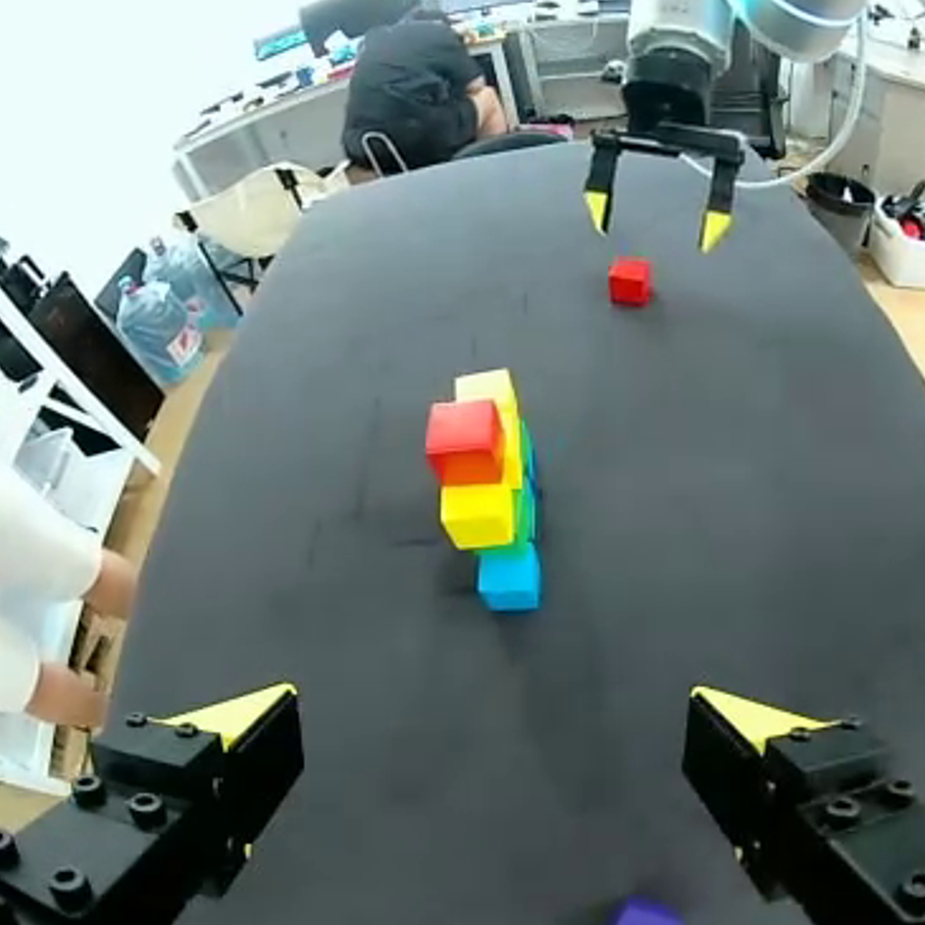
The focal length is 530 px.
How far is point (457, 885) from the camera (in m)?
0.233
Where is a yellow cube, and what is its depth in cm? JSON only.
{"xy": [475, 513], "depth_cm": 25.0}
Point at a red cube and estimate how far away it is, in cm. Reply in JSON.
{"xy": [462, 427], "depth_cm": 24.1}
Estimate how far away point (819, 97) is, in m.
1.727
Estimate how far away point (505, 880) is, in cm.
23.0
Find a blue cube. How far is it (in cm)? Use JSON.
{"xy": [508, 571], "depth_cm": 29.4}
